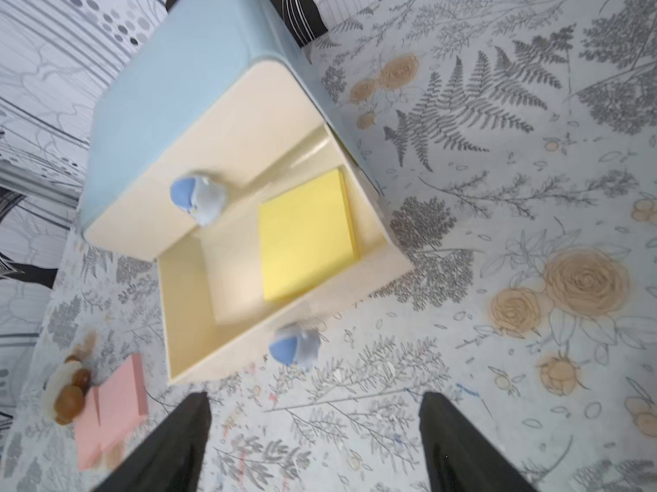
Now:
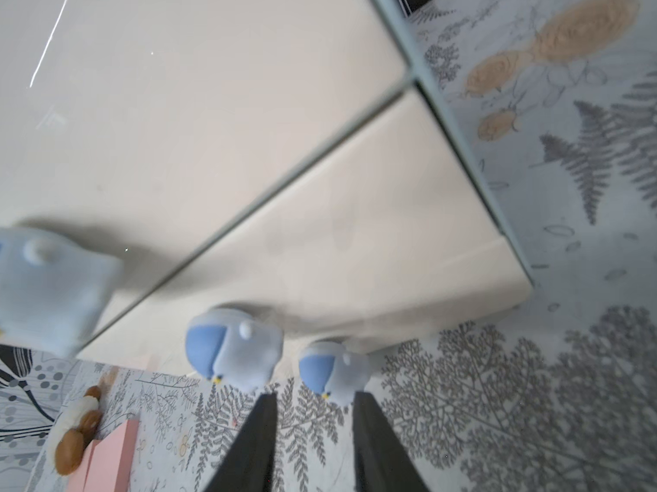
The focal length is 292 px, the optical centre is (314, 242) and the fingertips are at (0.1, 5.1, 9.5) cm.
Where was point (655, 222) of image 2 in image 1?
[419, 163]
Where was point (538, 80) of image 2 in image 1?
[382, 97]
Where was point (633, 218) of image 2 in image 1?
[413, 162]
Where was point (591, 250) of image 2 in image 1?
[401, 177]
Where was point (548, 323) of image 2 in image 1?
[387, 210]
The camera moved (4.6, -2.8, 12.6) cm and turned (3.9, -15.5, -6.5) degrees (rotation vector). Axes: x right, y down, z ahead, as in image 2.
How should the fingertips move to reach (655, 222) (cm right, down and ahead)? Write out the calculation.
In image 1: (419, 163)
Lens distortion: small
Corrected for the turn = (419, 163) rotated by (-3.9, 15.5, 6.5) degrees = (527, 192)
Disparity in x = 527 - 655 = -128 px
Pixels from centre = 527 - 314 = 213 px
Depth = (focal length * move right - pixels from centre * move ahead) / disparity = (292 * 4.6 - 213 * 12.6) / (-128) = (1343.2 - 2683.8) / (-128) = -1340.6 / (-128) = 10.5 cm
Right of the camera = (x - centre x) * depth / focal length = (655 - 314) * 10.5 / 292 = 12.3 cm
Down from the camera = (y - centre y) * depth / focal length = (222 - 242) * 10.5 / 292 = -0.7 cm
From the fingertips = (right, down, depth) - fingertips = (12.3, -0.7, 10.5) - (0.1, 5.1, 9.5) = (12.2, -5.8, 1.0) cm
Between the fingers? no
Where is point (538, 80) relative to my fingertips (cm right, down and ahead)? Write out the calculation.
In image 1: (382, 97)
Lens distortion: small
Corrected for the turn = (382, 97) rotated by (-3.9, 15.5, 6.5) degrees = (486, 120)
Disparity in x = 486 - 538 = -52 px
Pixels from centre = 486 - 314 = 172 px
Depth = (focal length * move right - pixels from centre * move ahead) / disparity = (292 * 4.6 - 172 * 12.6) / (-52) = (1343.2 - 2167.2) / (-52) = -824 / (-52) = 15.8 cm
Right of the camera: about 12.2 cm
Down from the camera: about -8.2 cm
From the fingertips = (right, down, depth) - fingertips = (12.2, -8.2, 15.8) - (0.1, 5.1, 9.5) = (12.1, -13.3, 6.3) cm
Between the fingers? no
